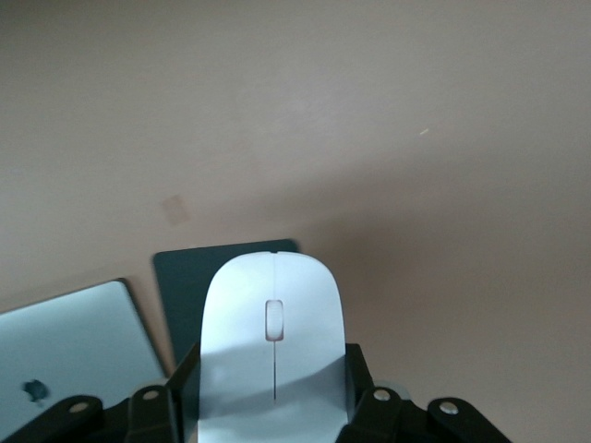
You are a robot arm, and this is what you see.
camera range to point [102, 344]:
0.401 m.
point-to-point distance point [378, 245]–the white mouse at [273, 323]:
0.249 m.
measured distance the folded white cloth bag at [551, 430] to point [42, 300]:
Not in the image.
